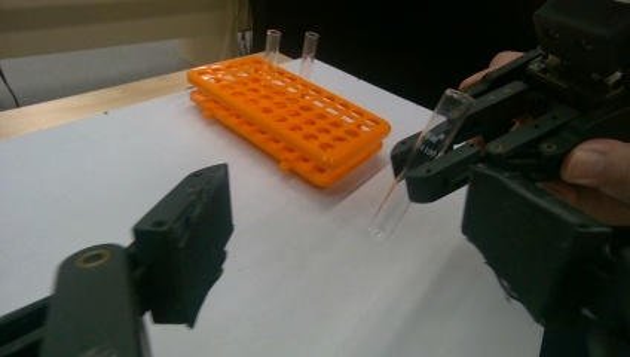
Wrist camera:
* **farther from lens, the orange rack seen at (288, 112) or the spot at pixel (409, 189):** orange rack seen at (288, 112)
* **farther of the spot at pixel (286, 217) and the spot at pixel (436, 332):** spot at pixel (286, 217)
* **which nearer the spot at pixel (406, 304) or the spot at pixel (40, 26):** spot at pixel (406, 304)
* **the spot at pixel (21, 140) distance from the orange rack seen at (288, 112) (m):** 0.281
* **3D dist the spot at pixel (286, 217) to the spot at pixel (436, 332) (m):** 0.157
* **the spot at pixel (21, 140) depth value (m):** 0.334
* **straight-line distance the spot at pixel (406, 304) to the spot at pixel (247, 238) (m):** 0.143
